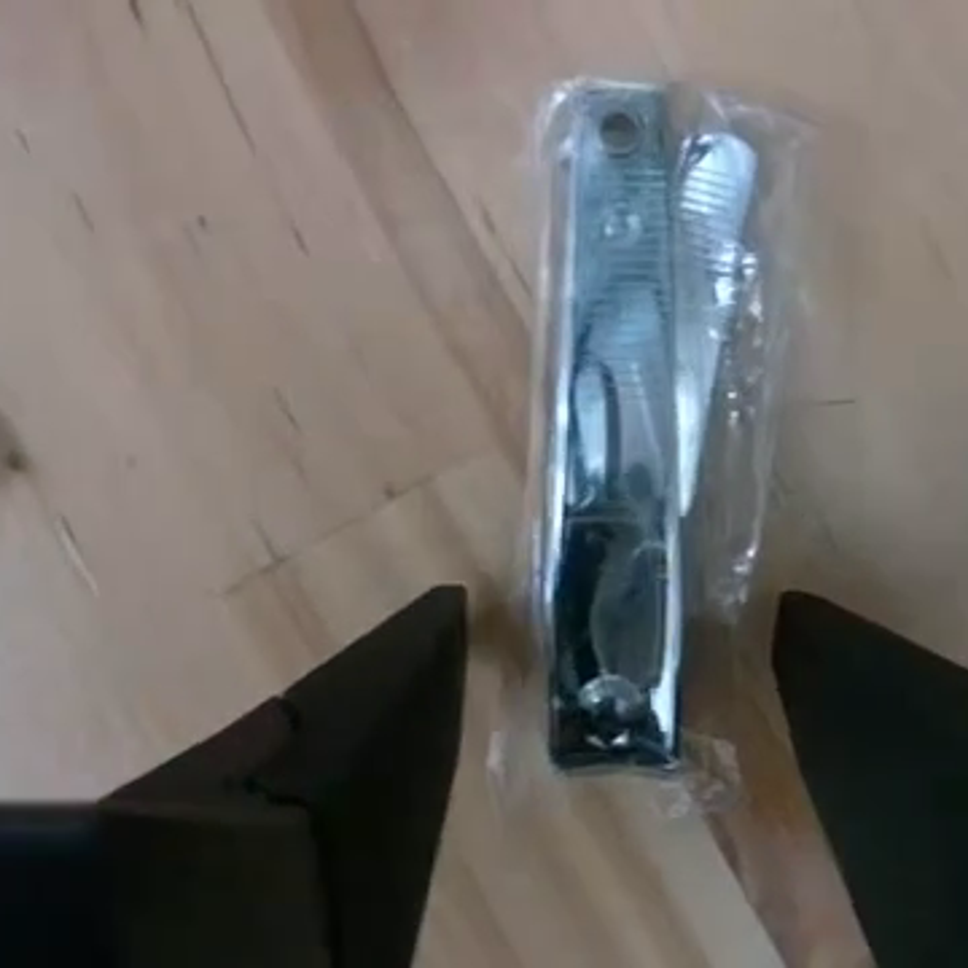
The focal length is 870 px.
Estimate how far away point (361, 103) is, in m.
0.109
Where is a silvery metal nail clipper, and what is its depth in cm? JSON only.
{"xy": [654, 264], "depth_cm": 10.4}
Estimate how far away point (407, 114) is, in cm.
10.9
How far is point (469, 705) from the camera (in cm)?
11.1
